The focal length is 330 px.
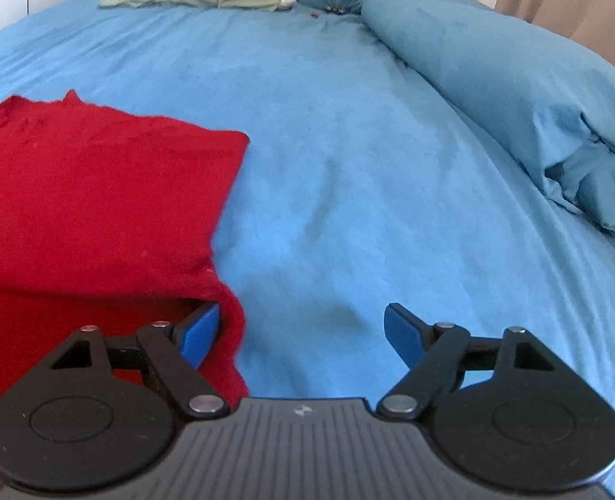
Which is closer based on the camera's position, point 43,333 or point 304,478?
point 304,478

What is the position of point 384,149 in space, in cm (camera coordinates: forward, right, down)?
(29.2, 7.2, -9.3)

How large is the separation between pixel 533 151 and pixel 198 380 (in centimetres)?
35.8

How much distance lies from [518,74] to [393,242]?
28.5cm

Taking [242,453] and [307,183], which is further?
[307,183]

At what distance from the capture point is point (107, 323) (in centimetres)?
12.3

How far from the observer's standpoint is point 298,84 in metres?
0.390

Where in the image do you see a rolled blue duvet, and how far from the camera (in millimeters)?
(518, 91), 285 millimeters

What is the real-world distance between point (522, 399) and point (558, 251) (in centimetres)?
25.2

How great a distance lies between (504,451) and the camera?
0.043 metres

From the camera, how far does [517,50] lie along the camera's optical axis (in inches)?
11.67

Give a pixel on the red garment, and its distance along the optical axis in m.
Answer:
(77,196), 0.158 m

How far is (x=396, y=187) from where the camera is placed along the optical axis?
25.1 centimetres

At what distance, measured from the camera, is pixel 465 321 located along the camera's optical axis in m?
0.174

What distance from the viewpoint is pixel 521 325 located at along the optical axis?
0.178 meters

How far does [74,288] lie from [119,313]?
27 millimetres

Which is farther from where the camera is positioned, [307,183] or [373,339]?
[307,183]

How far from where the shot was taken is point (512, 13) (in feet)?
2.369

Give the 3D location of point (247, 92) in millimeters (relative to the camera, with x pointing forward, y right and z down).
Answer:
(349, -69, -183)
